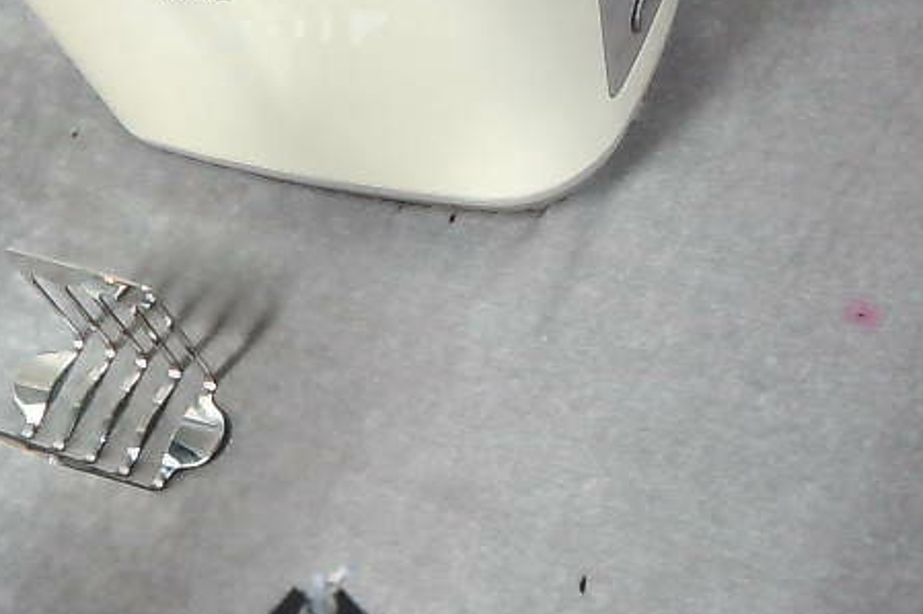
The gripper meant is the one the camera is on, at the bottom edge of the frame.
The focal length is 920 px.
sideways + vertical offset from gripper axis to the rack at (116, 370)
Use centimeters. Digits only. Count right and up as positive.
-9.7, -5.4

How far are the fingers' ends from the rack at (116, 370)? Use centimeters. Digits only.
30.4

